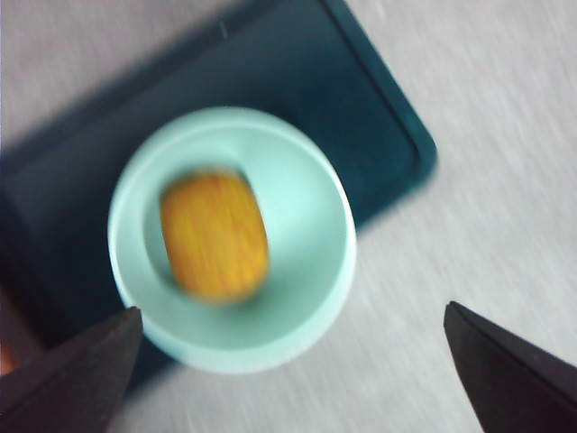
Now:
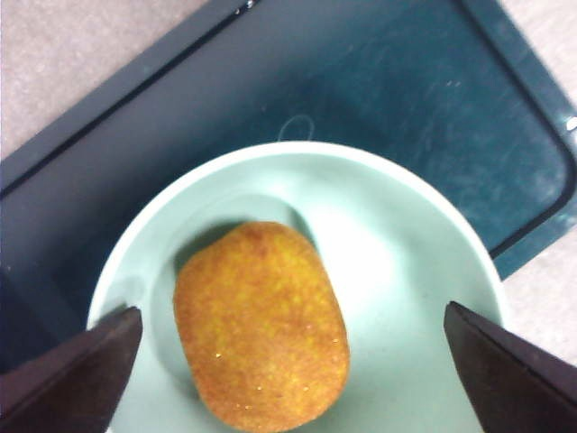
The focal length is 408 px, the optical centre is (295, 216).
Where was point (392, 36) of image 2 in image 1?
[305, 62]
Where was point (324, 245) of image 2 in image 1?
[257, 196]
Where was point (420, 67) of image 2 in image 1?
[322, 83]
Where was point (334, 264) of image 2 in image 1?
[264, 209]
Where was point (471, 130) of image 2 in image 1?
[355, 125]
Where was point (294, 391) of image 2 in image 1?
[233, 271]
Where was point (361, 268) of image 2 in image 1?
[281, 211]
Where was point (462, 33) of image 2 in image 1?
[349, 63]
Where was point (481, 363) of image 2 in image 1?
on the gripper
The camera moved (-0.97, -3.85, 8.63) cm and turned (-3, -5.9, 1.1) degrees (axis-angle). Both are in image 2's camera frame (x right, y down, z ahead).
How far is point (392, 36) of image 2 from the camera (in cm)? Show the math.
Match in image 1: (305, 62)
Lens distortion: small
Without the rotation = (305, 62) rotated by (3, 5.9, -1.1) degrees = (345, 35)
Parallax in x = 345 - 392 = -47 px
Pixels from centre = 345 - 295 = 50 px
Depth = (focal length * move right - pixels from centre * move ahead) / parallax = (408 * (-0.97) - 50 * 8.63) / (-47) = (-395.76 - 431.5) / (-47) = -827.26 / (-47) = 17.6 cm
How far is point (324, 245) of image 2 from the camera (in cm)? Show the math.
Match in image 1: (257, 196)
Lens distortion: small
Without the rotation = (257, 196) rotated by (3, 5.9, -1.1) degrees = (298, 175)
Parallax in y = 175 - 245 = -70 px
Pixels from centre = 175 - 216 = -41 px
Depth = (focal length * move down - pixels from centre * move ahead) / parallax = (408 * (-3.85) - (-41) * 8.63) / (-70) = (-1570.8 - (-353.83)) / (-70) = -1216.97 / (-70) = 17.4 cm
